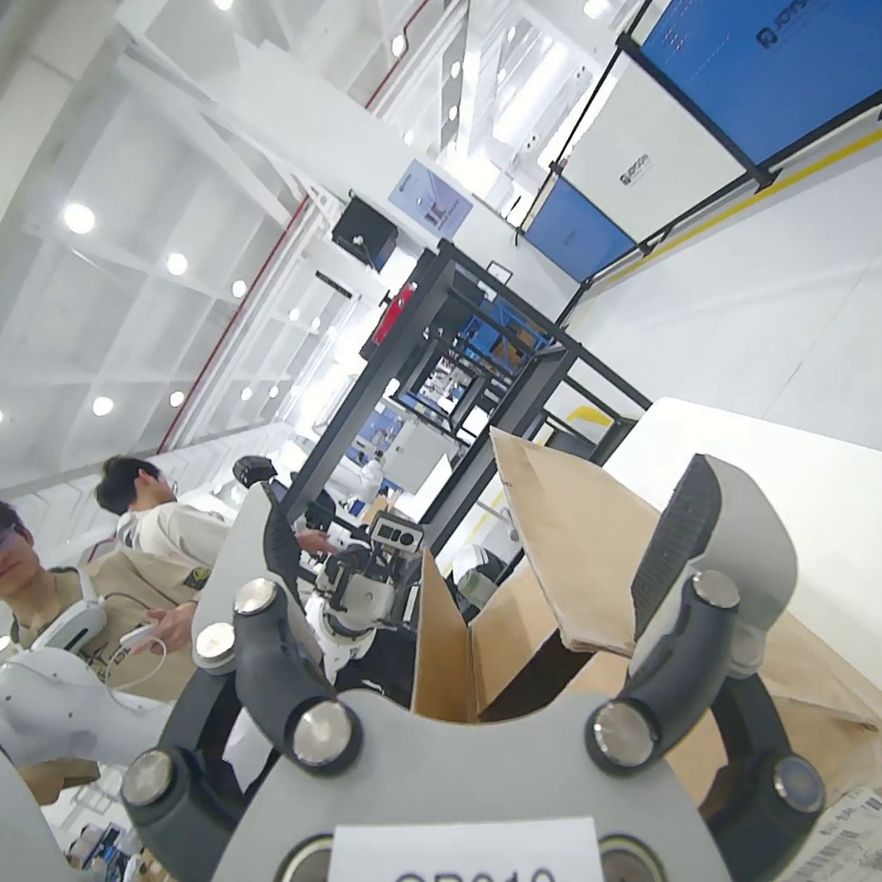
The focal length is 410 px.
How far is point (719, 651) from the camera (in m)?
0.069
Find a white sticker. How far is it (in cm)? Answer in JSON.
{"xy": [524, 849], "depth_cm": 5.6}
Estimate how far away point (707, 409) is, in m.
0.592
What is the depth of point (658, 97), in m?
2.057
